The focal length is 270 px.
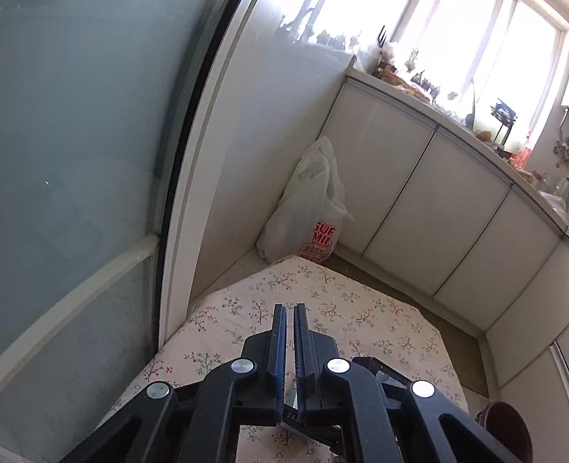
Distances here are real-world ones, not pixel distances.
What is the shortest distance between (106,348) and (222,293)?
25.6 cm

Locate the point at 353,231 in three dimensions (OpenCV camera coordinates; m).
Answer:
(0.297, -0.004, 1.139)

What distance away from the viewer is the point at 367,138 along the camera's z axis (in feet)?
3.20

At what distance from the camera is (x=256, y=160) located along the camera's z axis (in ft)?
2.16

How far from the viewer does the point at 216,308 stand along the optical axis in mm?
431

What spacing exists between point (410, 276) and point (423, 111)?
711 millimetres

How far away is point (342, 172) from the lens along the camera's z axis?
1.06 meters

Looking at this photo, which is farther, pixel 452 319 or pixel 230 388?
pixel 452 319

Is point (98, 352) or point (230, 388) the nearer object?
point (230, 388)

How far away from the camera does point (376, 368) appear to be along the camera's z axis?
23.0 cm

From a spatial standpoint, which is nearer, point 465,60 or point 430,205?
point 430,205

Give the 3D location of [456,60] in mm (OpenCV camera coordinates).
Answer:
(1032, -1068, 1153)

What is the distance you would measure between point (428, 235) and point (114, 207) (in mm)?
1115

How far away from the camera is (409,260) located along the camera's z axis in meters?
1.09

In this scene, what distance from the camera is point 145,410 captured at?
0.05 m

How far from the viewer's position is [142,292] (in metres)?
0.26

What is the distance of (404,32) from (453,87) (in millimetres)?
453
